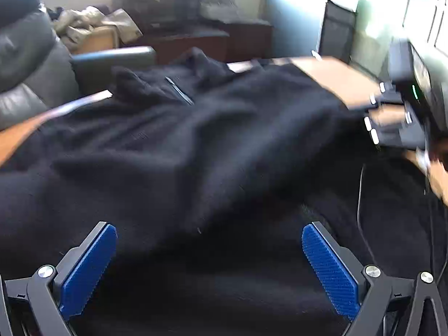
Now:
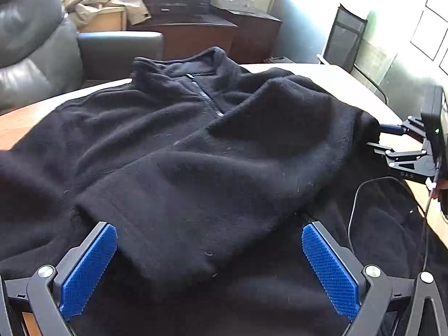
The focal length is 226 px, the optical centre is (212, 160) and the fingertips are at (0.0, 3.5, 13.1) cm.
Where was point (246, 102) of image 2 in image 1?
[224, 98]
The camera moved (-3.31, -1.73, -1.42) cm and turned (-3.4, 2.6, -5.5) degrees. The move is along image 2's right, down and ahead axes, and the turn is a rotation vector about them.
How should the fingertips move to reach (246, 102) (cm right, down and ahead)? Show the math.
In image 1: (224, 98)
Lens distortion: small
Without the rotation = (224, 98) rotated by (3.4, -2.6, 5.5) degrees = (221, 84)
Disparity in x = 221 - 246 = -25 px
Pixels from centre = 221 - 212 = 9 px
Depth = (focal length * move right - pixels from centre * move ahead) / disparity = (226 * (-3.31) - 9 * (-1.42)) / (-25) = (-748.06 - (-12.78)) / (-25) = -735.28 / (-25) = 29.4 cm
Right of the camera: about 4.5 cm
Down from the camera: about -7.8 cm
From the fingertips = (right, down, depth) - fingertips = (4.5, -7.8, 29.4) - (0.0, 3.5, 13.1) = (4.5, -11.3, 16.3) cm
Between the fingers? no
